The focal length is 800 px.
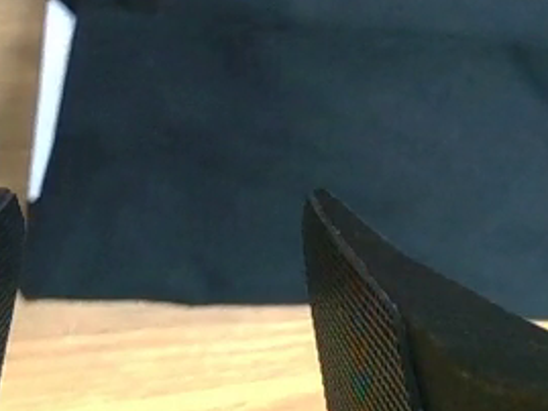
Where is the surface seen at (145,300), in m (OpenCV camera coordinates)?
(-0.035, 0.026, 0.220)

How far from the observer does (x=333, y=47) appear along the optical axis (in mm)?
210

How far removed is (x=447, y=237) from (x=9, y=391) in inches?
5.45

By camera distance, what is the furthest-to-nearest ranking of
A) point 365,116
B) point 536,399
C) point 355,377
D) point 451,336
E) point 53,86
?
1. point 365,116
2. point 53,86
3. point 355,377
4. point 451,336
5. point 536,399

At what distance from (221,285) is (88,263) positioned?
3.8 centimetres

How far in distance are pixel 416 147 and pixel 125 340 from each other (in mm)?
101

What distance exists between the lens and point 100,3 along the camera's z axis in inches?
7.15

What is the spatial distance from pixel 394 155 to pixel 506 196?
0.049 metres

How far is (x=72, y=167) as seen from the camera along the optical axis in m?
0.198

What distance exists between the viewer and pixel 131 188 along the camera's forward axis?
20.5 cm

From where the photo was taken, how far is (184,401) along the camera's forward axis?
0.826 ft

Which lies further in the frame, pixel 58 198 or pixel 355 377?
pixel 58 198

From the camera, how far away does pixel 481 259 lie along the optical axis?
0.268 metres

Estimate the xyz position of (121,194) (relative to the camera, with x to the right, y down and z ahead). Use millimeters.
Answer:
(-40, -3, 205)

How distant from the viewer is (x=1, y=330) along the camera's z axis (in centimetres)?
13.3

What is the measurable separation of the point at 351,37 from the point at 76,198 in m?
0.083

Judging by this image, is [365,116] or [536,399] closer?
[536,399]

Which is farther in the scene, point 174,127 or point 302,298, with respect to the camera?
point 302,298

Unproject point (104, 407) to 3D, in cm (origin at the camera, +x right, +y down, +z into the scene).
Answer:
(-5.0, 5.9, 23.9)

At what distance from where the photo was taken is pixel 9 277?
0.456 ft

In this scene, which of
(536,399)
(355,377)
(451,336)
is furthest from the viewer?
(355,377)

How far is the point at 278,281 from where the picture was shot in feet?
0.762

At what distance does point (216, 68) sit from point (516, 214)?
11.9 centimetres
